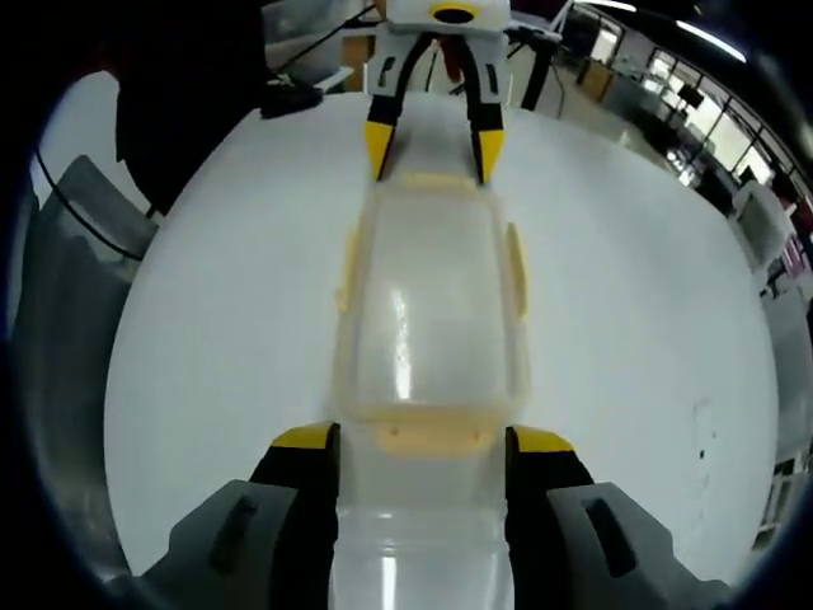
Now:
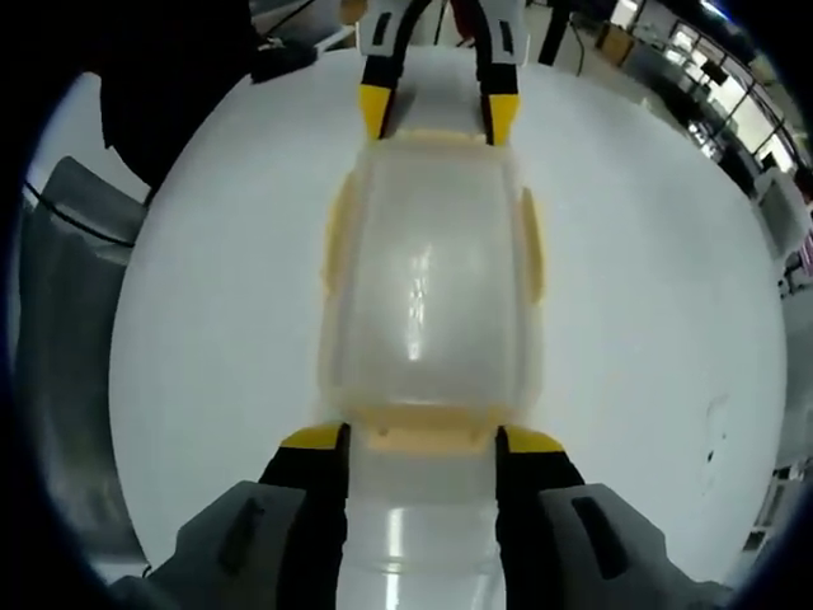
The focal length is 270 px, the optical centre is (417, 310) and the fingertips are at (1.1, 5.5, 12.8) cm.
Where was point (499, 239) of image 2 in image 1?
[487, 269]
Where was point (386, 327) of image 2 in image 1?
[391, 344]
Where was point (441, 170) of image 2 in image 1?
[435, 211]
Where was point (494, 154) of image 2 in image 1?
[483, 196]
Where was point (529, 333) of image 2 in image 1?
[517, 346]
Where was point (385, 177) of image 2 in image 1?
[387, 217]
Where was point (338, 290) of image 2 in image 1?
[353, 309]
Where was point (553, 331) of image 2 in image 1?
[538, 343]
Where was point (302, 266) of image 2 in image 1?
[313, 288]
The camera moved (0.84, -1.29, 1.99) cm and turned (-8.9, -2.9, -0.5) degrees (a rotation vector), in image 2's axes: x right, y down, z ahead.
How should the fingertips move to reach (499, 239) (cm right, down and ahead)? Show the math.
Same point in image 1: (487, 269)
Lens distortion: too large to triangulate
Depth ~ 14.7 cm
Right of the camera ~ 4.7 cm
Down from the camera ~ -4.1 cm
Offset = (right, down, depth) - fingertips = (4.7, -4.1, 14.7) - (1.1, 5.5, 12.8) = (3.6, -9.6, 1.9) cm
Between the fingers? no
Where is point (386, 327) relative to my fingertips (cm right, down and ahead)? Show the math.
Same point in image 1: (391, 344)
Lens distortion: small
Without the rotation = (391, 344) rotated by (8.9, 2.9, 0.5) degrees = (405, 302)
Disparity in y = 302 - 327 = -25 px
Pixels from centre = 302 - 310 = -8 px
Depth = (focal length * move down - pixels from centre * move ahead) / disparity = (270 * (-1.29) - (-8) * 1.99) / (-25) = (-348.3 - (-15.92)) / (-25) = -332.38 / (-25) = 13.3 cm
Right of the camera = (x - centre x) * depth / focal length = (386 - 417) * 13.3 / 270 = -1.5 cm
Down from the camera = (y - centre y) * depth / focal length = (327 - 310) * 13.3 / 270 = 0.8 cm
Offset = (right, down, depth) - fingertips = (-1.5, 0.8, 13.3) - (1.1, 5.5, 12.8) = (-2.6, -4.7, 0.5) cm
Between the fingers? no
